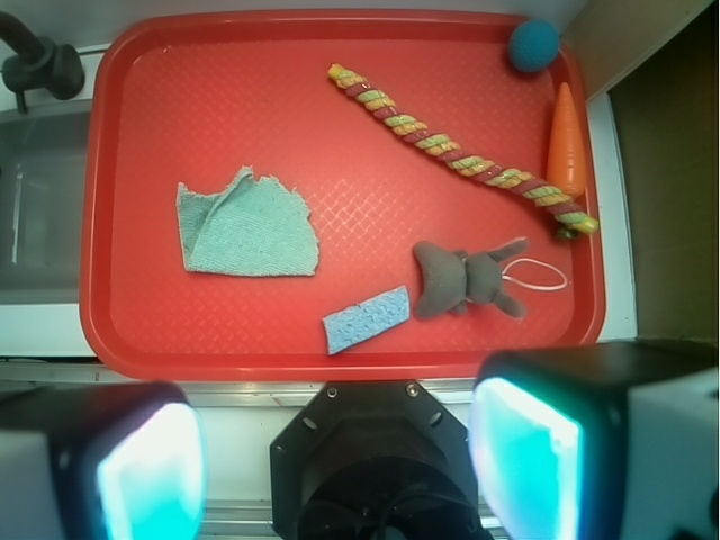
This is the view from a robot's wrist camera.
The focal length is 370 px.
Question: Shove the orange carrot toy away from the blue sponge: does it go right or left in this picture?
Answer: right

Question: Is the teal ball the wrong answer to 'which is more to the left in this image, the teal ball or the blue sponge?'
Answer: yes

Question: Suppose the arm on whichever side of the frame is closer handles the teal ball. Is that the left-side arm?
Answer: no

